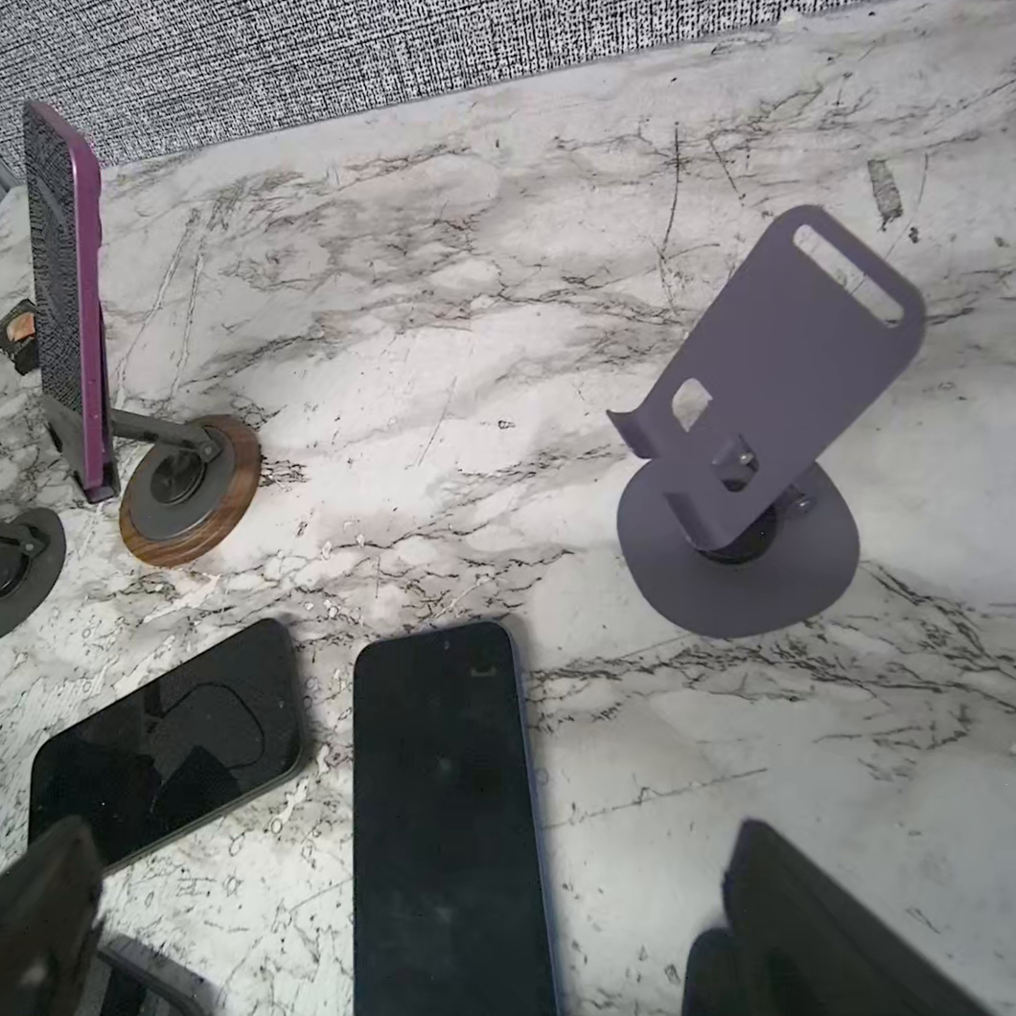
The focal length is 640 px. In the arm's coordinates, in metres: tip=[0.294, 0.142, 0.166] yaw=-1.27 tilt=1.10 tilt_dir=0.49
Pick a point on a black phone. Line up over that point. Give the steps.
Black phone: at (452, 920)
Where the gripper would land: (585, 930)
Offset right in the image ≈ -0.044 m
Offset up in the image ≈ 0.003 m
Image right, in the arm's axes = (cos(yaw), sin(yaw)) = (cos(-1.27), sin(-1.27)) = (0.296, -0.955)
Image up, in the arm's axes = (-sin(yaw), cos(yaw)) = (0.955, 0.296)
Move = offset right × image right + offset up × image up = -0.044 × (0.296, -0.955) + 0.003 × (0.955, 0.296) = (-0.010, 0.043) m
Goal = tip + move = (0.294, 0.142) + (-0.010, 0.043) = (0.284, 0.185) m
Length of the move = √((-0.010)² + 0.043²) = 0.044 m
Lined up before moving (within 0.02 m)? 0.044 ≥ 0.02, so no
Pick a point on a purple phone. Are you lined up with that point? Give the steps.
Purple phone: at (56, 150)
Where the gripper would land: (585, 930)
Offset right in the image ≈ -0.145 m
Offset up in the image ≈ 0.237 m
Image right, in the arm's axes = (cos(yaw), sin(yaw)) = (cos(-1.27), sin(-1.27)) = (0.296, -0.955)
Image up, in the arm's axes = (-sin(yaw), cos(yaw)) = (0.955, 0.296)
Move = offset right × image right + offset up × image up = -0.145 × (0.296, -0.955) + 0.237 × (0.955, 0.296) = (0.183, 0.209) m
Goal = tip + move = (0.294, 0.142) + (0.183, 0.209) = (0.477, 0.351) m
Length of the move = √(0.183² + 0.209²) = 0.278 m
Lined up (within 0.02 m)? 0.278 ≥ 0.02, so no
